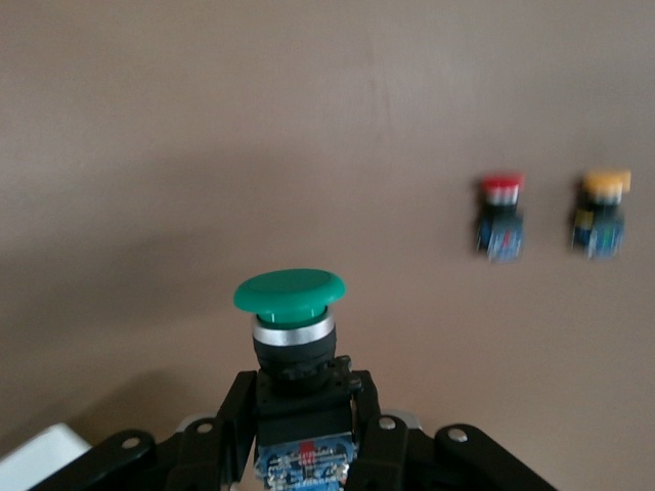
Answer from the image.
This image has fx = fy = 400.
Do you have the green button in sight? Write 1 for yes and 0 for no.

1

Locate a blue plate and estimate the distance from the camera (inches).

I'd need a view that shows the blue plate, and this one doesn't.

